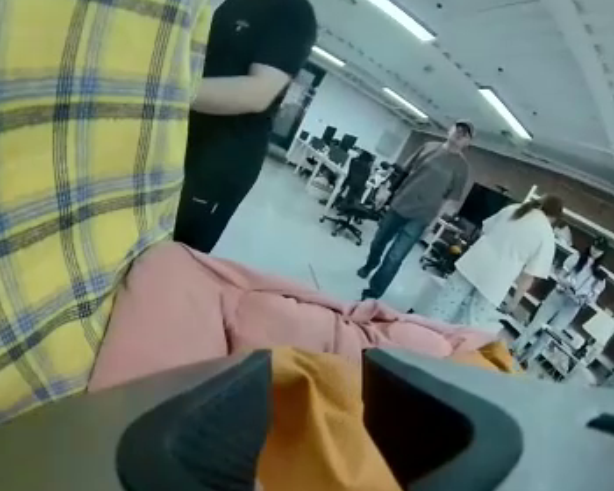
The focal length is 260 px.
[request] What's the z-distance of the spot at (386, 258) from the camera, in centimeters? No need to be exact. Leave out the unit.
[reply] 220
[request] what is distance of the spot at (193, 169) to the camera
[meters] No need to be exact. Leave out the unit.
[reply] 0.72
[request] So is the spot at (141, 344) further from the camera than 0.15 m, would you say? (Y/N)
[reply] Y
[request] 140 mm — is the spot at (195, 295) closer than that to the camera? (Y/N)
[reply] N
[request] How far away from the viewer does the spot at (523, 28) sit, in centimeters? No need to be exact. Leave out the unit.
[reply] 153
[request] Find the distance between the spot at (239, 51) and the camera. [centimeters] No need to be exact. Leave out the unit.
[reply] 57
